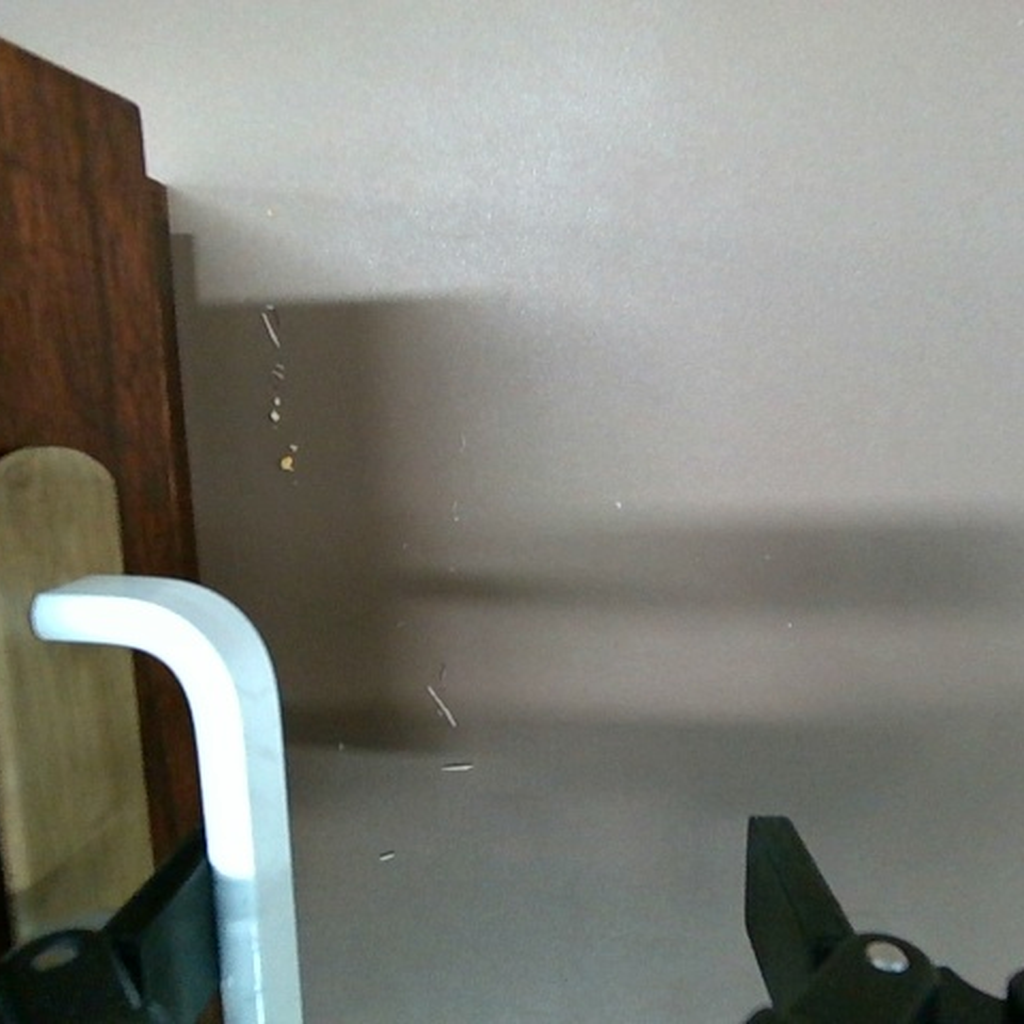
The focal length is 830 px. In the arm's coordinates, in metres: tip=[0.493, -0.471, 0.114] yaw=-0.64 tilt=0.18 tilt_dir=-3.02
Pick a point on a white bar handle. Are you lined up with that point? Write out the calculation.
White bar handle: at (220, 747)
Going straight down, the gripper lands at: (576, 621)
Gap right in the image ≈ -0.035 m
Gap up in the image ≈ 0.036 m (measured parallel to the ground, though from here the point appears below the landing spot)
Image right, in the arm's axes = (cos(yaw), sin(yaw)) = (cos(-0.64), sin(-0.64)) = (0.802, -0.597)
Image up, in the arm's axes = (-sin(yaw), cos(yaw)) = (0.597, 0.802)
Move = gap right × image right + gap up × image up = -0.035 × (0.802, -0.597) + 0.036 × (0.597, 0.802) = (-0.007, 0.050) m
Goal = tip + move = (0.493, -0.471) + (-0.007, 0.050) = (0.486, -0.421) m
Length of the move = √((-0.007)² + 0.050²) = 0.050 m
Lined up (within 0.02 m)? 0.050 ≥ 0.02, so no
